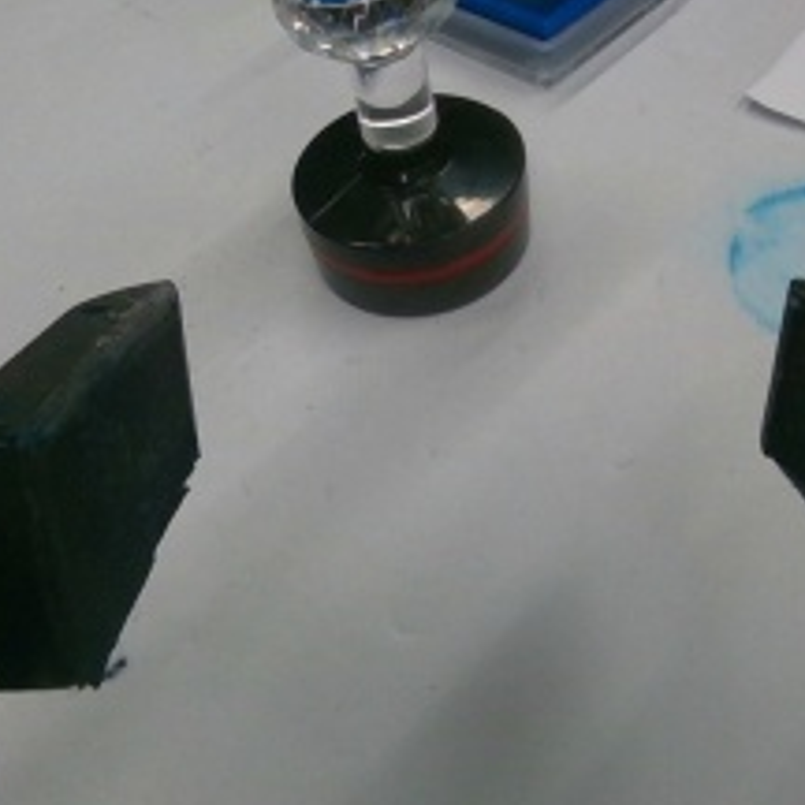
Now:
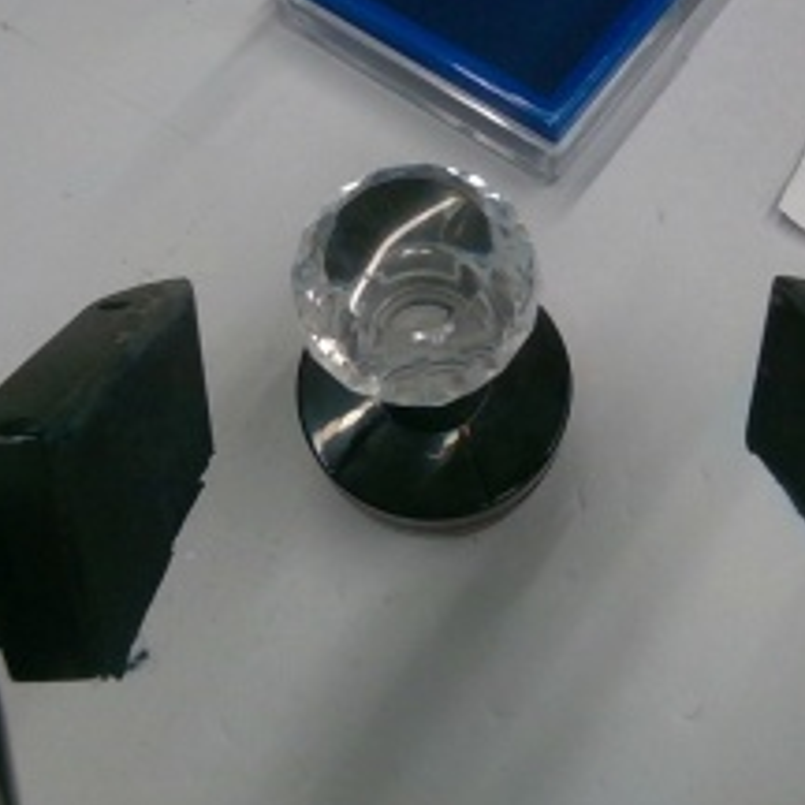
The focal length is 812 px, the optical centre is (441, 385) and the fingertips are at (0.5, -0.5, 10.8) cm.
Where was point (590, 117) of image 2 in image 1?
[580, 32]
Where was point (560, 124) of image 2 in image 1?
[552, 30]
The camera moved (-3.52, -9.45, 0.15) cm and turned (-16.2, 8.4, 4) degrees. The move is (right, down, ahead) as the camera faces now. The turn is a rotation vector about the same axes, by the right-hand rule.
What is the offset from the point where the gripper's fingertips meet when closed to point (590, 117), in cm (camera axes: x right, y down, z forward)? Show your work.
In image 1: (580, 32)
Lens distortion: small
With the camera's turn undone = (580, 32) rotated by (16.2, -8.4, -4) degrees = (436, -288)
Parallax in y = -288 - 117 = -405 px
Pixels from centre = -288 - 385 = -673 px
Depth = (focal length × move down - pixels from centre × move ahead) / parallax = (812 × (-9.45) - (-673) × 0.15) / (-405) = (-7673.4 - (-100.95)) / (-405) = -7572.45 / (-405) = 18.7 cm
Right of the camera = (x - centre x) × depth / focal length = (590 - 441) × 18.7 / 812 = 3.4 cm
Down from the camera = (y - centre y) × depth / focal length = (117 - 385) × 18.7 / 812 = -6.2 cm
Offset = (right, down, depth) - fingertips = (3.4, -6.2, 18.7) - (0.5, -0.5, 10.8) = (2.9, -5.7, 7.9) cm
Between the fingers? no
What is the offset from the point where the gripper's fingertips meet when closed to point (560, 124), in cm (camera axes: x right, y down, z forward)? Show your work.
In image 1: (552, 30)
Lens distortion: small
With the camera's turn undone = (552, 30) rotated by (16.2, -8.4, -4) degrees = (403, -292)
Parallax in y = -292 - 124 = -416 px
Pixels from centre = -292 - 385 = -677 px
Depth = (focal length × move down - pixels from centre × move ahead) / parallax = (812 × (-9.45) - (-677) × 0.15) / (-416) = (-7673.4 - (-101.55)) / (-416) = -7571.85 / (-416) = 18.2 cm
Right of the camera = (x - centre x) × depth / focal length = (560 - 441) × 18.2 / 812 = 2.7 cm
Down from the camera = (y - centre y) × depth / focal length = (124 - 385) × 18.2 / 812 = -5.8 cm
Offset = (right, down, depth) - fingertips = (2.7, -5.8, 18.2) - (0.5, -0.5, 10.8) = (2.2, -5.3, 7.4) cm
Between the fingers? no
